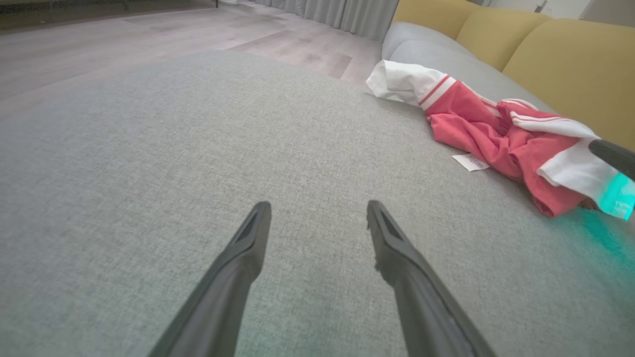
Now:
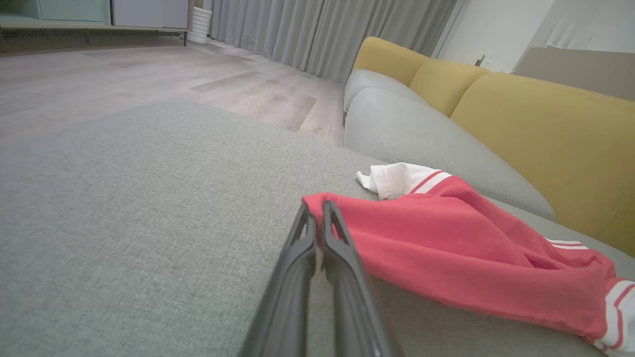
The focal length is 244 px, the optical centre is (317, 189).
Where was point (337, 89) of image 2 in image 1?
[374, 46]
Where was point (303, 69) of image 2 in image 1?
[337, 26]
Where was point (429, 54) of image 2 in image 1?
[480, 3]
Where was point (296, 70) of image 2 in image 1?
[330, 27]
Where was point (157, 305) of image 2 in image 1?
[233, 201]
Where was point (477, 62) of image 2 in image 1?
[537, 9]
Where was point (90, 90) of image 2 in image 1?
[134, 54]
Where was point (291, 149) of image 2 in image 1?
[337, 90]
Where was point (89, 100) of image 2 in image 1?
[134, 64]
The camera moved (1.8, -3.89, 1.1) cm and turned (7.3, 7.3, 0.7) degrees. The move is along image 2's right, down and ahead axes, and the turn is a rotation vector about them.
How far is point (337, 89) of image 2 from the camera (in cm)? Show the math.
In image 1: (374, 46)
Lens distortion: small
Corrected for the turn = (374, 46) rotated by (-7.3, -7.3, -0.7) degrees = (338, 87)
Parallax in y = 87 - 89 = -2 px, too small to triangulate
Depth: about 300.1 cm
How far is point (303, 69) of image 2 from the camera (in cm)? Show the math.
In image 1: (337, 26)
Lens distortion: small
Corrected for the turn = (337, 26) rotated by (-7.3, -7.3, -0.7) degrees = (304, 68)
Parallax in x = 304 - 303 = 1 px, too small to triangulate
Depth: about 342.1 cm
